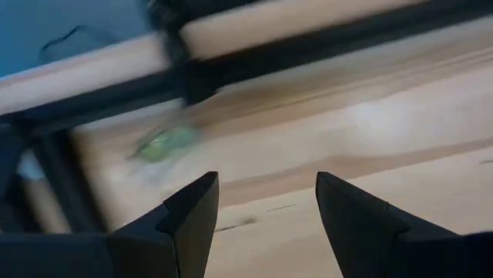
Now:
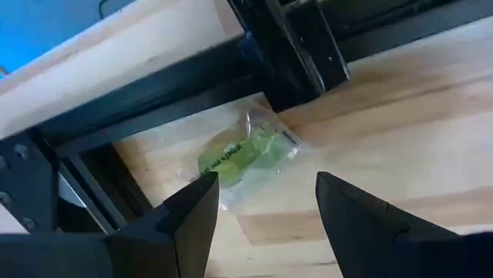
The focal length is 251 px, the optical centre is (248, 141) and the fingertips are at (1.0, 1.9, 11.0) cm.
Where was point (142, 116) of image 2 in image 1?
[96, 111]
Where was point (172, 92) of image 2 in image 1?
[115, 99]
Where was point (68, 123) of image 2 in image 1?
[43, 112]
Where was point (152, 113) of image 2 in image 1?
[102, 110]
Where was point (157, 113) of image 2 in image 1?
[105, 110]
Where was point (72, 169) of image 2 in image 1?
[39, 146]
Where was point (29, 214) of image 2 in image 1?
out of view
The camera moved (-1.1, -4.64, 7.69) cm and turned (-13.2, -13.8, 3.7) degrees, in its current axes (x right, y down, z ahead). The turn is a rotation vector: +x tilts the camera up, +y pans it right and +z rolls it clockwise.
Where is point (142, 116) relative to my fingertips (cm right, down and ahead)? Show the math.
Same point in image 1: (96, 111)
Lens distortion: small
Without the rotation = (96, 111) rotated by (13.2, 13.8, -3.7) degrees = (161, 64)
Disparity in y = 64 - 116 = -52 px
Pixels from centre = 64 - 141 = -77 px
Depth = (focal length * move down - pixels from centre * move ahead) / disparity = (251 * (-4.64) - (-77) * 7.69) / (-52) = (-1164.64 - (-592.13)) / (-52) = -572.51 / (-52) = 11.0 cm
Right of the camera = (x - centre x) * depth / focal length = (142 - 248) * 11.0 / 251 = -4.6 cm
Down from the camera = (y - centre y) * depth / focal length = (116 - 141) * 11.0 / 251 = -1.1 cm
From the fingertips = (right, down, depth) - fingertips = (-4.6, -1.1, 11.0) - (1.0, 1.9, 11.0) = (-5.6, -3.0, 0.0) cm
Between the fingers? no
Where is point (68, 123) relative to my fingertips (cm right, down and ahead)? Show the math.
Same point in image 1: (43, 112)
Lens distortion: small
Without the rotation = (43, 112) rotated by (13.2, 13.8, -3.7) degrees = (119, 70)
Disparity in y = 70 - 123 = -53 px
Pixels from centre = 70 - 141 = -71 px
Depth = (focal length * move down - pixels from centre * move ahead) / disparity = (251 * (-4.64) - (-71) * 7.69) / (-53) = (-1164.64 - (-545.99)) / (-53) = -618.65 / (-53) = 11.7 cm
Right of the camera = (x - centre x) * depth / focal length = (68 - 248) * 11.7 / 251 = -8.4 cm
Down from the camera = (y - centre y) * depth / focal length = (123 - 141) * 11.7 / 251 = -0.8 cm
From the fingertips = (right, down, depth) - fingertips = (-8.4, -0.8, 11.7) - (1.0, 1.9, 11.0) = (-9.4, -2.7, 0.7) cm
Between the fingers? no
